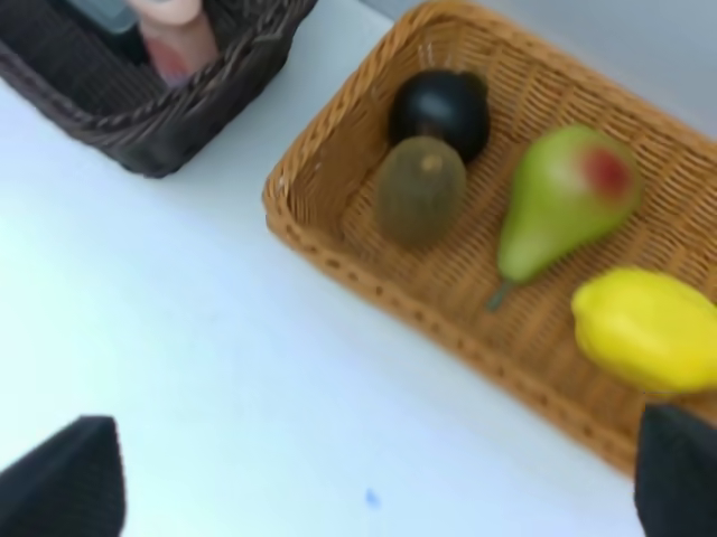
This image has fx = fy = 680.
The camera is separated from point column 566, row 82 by 16.3 inches.
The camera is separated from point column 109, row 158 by 17.6 inches.
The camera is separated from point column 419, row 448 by 15.8 inches.
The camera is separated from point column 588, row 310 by 14.7 inches.
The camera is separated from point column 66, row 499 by 3.9 inches.
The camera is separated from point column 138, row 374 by 16.0 inches.
